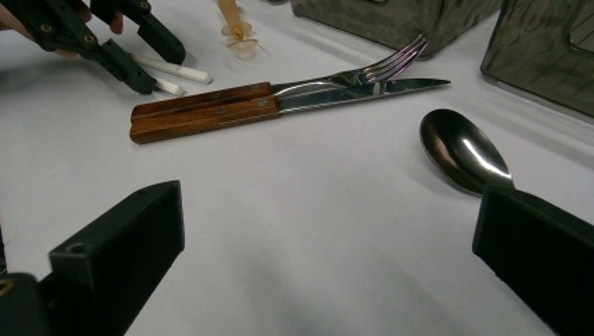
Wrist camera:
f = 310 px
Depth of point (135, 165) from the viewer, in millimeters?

187 mm.

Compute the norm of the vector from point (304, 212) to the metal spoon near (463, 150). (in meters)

0.078 m.

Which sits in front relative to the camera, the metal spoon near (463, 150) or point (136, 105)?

The metal spoon near (463, 150).

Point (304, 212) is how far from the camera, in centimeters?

14.7 cm.

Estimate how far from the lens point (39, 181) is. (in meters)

0.192 m.

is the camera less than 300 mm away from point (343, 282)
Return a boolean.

True

